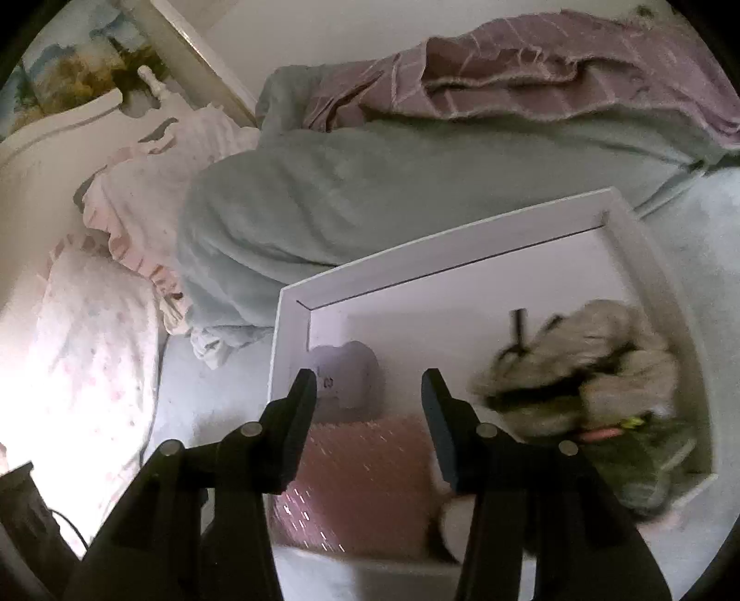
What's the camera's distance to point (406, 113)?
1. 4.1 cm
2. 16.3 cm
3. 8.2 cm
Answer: 2
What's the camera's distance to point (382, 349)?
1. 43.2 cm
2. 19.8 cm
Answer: 2
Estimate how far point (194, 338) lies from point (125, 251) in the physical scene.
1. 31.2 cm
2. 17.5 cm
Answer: 1
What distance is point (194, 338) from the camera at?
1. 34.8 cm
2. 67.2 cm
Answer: 1
